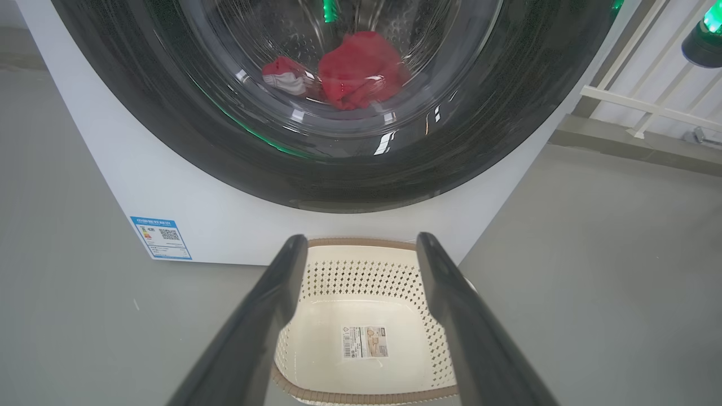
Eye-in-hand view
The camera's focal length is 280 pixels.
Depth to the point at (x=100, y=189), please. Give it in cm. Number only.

61.9

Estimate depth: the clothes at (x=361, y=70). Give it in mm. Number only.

374

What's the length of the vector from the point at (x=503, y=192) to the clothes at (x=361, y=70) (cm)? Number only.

28.5

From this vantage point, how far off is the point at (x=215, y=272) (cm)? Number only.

54.5

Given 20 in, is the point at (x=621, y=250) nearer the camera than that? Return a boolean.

False

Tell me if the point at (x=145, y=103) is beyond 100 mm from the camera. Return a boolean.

True

